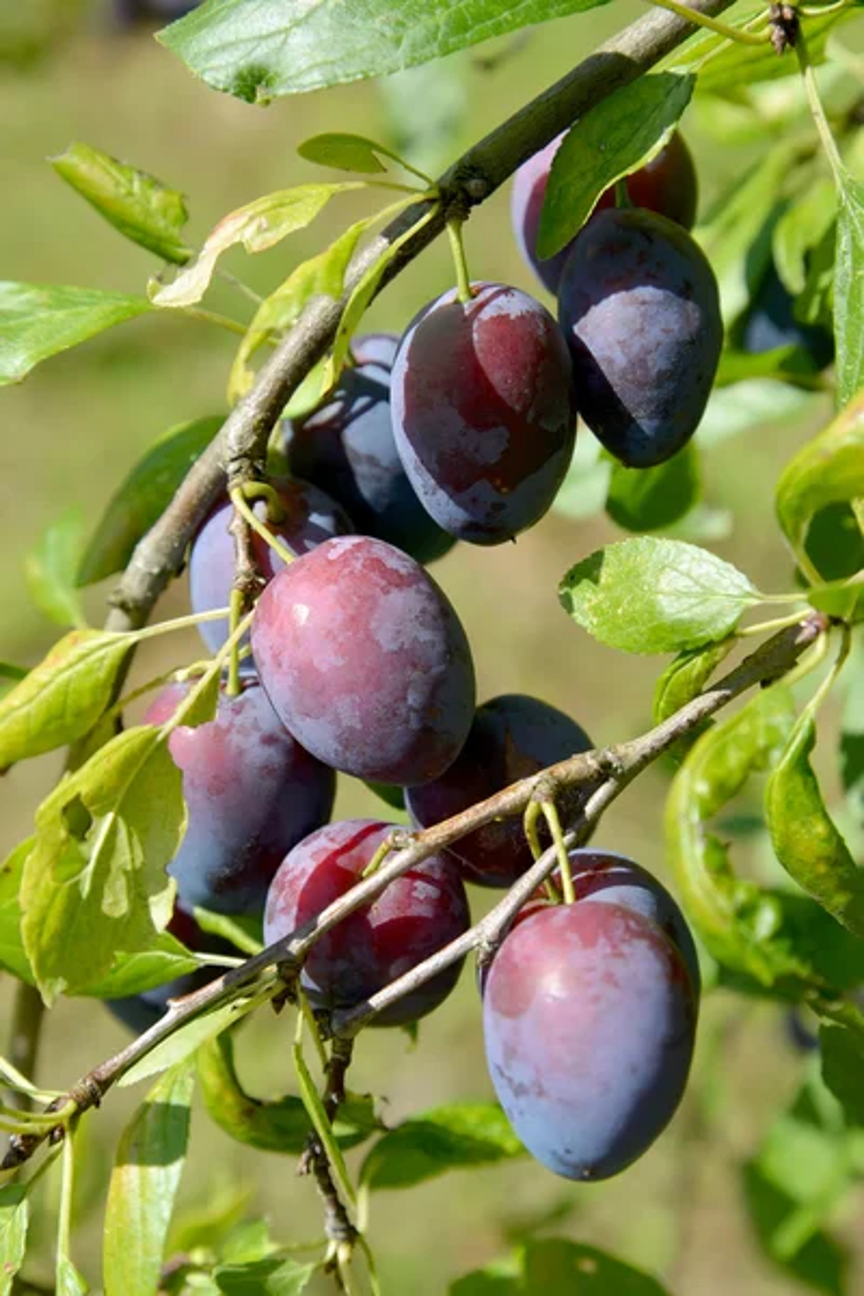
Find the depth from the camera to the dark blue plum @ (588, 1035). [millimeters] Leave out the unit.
376
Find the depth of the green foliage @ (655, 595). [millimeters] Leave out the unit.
401
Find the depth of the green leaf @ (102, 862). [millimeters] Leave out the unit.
407
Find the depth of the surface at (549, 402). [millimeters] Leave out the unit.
411
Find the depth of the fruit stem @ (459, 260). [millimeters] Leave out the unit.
407
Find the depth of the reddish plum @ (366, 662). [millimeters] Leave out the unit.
396
